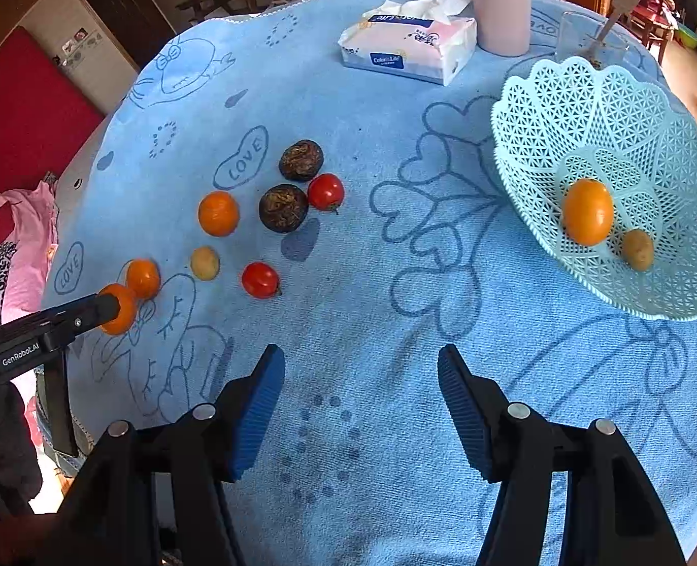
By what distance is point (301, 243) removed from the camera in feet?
0.78

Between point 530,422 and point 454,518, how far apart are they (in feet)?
0.43

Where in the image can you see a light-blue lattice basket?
[667,289]

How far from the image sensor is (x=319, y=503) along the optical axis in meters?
0.17

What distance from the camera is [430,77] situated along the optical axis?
242mm

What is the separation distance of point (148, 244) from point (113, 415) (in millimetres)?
194

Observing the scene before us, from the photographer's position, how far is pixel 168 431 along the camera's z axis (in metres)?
0.07

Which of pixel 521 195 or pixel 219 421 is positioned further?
pixel 521 195

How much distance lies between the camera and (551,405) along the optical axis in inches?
5.92

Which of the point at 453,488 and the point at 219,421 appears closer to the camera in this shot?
the point at 219,421

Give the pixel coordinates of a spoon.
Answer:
(608, 25)

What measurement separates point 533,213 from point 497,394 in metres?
0.14

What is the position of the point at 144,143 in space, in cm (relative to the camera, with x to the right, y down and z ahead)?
(-29.9, -20.0, 35.1)

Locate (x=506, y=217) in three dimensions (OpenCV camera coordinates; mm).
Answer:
(110, -45, 194)

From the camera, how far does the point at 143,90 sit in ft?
1.15

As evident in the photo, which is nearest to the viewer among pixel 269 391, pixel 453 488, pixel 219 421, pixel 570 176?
pixel 219 421

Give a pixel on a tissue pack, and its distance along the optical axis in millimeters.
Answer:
[409,43], 222 millimeters

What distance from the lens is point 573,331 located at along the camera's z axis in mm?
158

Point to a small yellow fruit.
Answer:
[638, 249]

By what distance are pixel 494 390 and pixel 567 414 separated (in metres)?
0.12

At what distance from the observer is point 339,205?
23.1 centimetres
